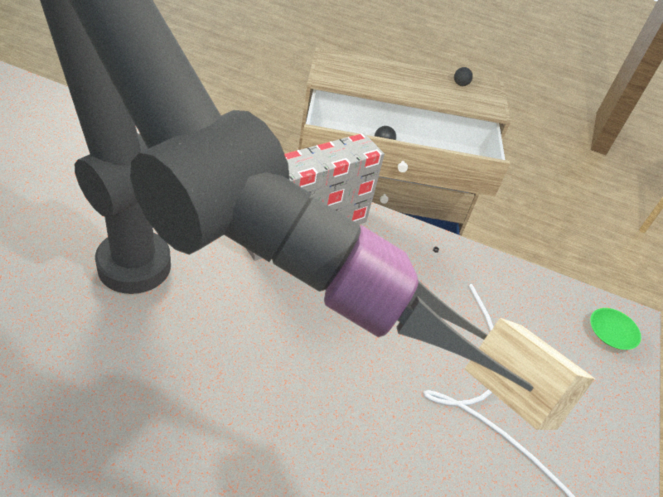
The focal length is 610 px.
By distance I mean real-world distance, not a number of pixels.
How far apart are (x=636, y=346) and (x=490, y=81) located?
1187mm

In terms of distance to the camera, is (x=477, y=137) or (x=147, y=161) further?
(x=477, y=137)

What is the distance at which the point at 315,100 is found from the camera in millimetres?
1840

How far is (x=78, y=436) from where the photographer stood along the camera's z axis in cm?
74.3

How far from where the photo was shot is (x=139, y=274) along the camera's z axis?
2.891 feet

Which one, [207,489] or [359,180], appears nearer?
[207,489]

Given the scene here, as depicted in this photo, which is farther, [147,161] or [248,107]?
[248,107]

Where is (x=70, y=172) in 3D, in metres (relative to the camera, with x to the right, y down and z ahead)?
(-0.448, -0.130, 1.053)

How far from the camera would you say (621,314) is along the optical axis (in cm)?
99.7

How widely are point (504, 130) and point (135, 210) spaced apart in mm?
1292

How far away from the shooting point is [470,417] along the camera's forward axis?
84.2 cm

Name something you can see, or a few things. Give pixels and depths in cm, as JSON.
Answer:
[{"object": "block", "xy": [537, 369], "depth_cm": 46.0}, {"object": "bowl", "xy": [615, 329], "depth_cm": 98.7}]

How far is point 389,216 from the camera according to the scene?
3.601 ft

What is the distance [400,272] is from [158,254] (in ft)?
1.891

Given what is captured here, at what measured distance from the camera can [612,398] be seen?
0.899 meters

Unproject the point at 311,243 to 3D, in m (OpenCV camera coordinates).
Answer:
(-0.015, -0.003, 0.444)

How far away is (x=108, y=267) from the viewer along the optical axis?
882 millimetres

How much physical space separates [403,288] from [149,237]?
54.8 centimetres
